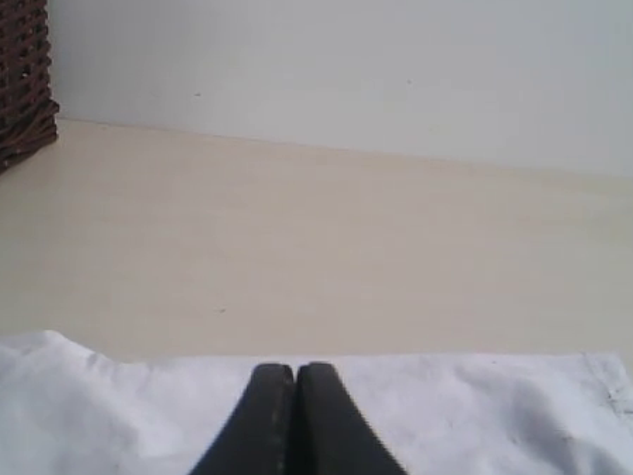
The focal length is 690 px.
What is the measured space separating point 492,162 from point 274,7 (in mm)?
275

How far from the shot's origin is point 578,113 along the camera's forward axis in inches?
27.48

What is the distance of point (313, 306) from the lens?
0.480 m

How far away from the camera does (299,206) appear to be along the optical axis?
0.607m

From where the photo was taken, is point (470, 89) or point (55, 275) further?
point (470, 89)

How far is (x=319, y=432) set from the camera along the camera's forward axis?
0.093 m

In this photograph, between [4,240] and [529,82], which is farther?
[529,82]

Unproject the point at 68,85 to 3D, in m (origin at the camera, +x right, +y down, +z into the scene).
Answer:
(-0.256, -0.157, 0.706)

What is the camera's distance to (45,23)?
62.2cm

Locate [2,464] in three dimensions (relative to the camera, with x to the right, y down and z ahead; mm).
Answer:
(-147, 106, 325)

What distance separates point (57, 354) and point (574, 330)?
338 mm

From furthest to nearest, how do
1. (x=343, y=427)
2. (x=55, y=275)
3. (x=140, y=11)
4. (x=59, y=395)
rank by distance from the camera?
(x=140, y=11), (x=55, y=275), (x=59, y=395), (x=343, y=427)

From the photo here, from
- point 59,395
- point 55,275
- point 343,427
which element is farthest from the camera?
point 55,275

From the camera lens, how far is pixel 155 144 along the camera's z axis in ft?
2.267

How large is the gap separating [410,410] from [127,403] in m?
0.158

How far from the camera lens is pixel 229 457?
0.280 ft

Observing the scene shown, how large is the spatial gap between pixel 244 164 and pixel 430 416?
350mm

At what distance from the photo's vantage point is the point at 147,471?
1.087ft

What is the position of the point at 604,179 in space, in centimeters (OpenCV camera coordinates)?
(29.5, -6.0, 72.9)

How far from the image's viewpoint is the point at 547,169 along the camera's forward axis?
73.5cm

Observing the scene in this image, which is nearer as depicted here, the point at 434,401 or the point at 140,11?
the point at 434,401

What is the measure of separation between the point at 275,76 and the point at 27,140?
24.3cm

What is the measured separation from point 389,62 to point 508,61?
112 mm
